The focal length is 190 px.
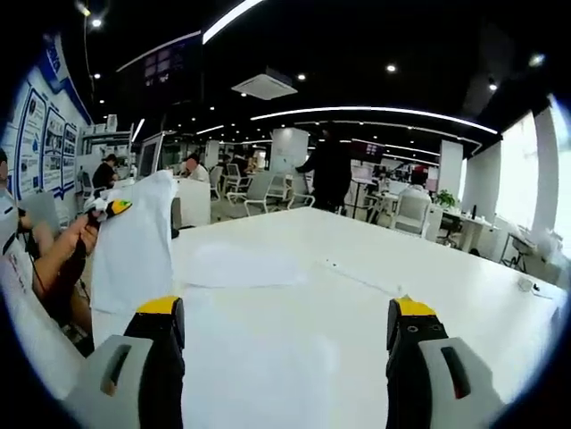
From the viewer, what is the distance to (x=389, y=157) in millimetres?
4448

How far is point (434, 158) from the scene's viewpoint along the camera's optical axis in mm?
4019

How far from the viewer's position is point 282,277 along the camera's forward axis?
0.433 metres

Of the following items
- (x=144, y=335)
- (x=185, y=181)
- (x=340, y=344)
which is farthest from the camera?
(x=185, y=181)

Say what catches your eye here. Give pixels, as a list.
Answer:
- table (465, 286)

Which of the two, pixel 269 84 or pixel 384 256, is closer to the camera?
pixel 384 256

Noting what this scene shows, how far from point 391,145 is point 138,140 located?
22.469 ft

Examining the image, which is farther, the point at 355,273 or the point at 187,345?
the point at 355,273

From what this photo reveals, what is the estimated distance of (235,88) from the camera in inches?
112.63

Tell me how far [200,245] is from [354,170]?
2929 millimetres

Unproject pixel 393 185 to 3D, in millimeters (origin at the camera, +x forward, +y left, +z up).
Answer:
(3237, -2134, 617)

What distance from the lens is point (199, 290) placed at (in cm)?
34.0

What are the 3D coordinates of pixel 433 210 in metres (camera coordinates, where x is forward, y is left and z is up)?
(2.149, -2.177, 0.092)

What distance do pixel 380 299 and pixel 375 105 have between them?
4362mm

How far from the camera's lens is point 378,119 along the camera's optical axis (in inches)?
162.68

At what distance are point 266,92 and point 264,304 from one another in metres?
3.801

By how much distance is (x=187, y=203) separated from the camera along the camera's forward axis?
196.5cm

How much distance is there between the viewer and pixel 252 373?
18.5 cm
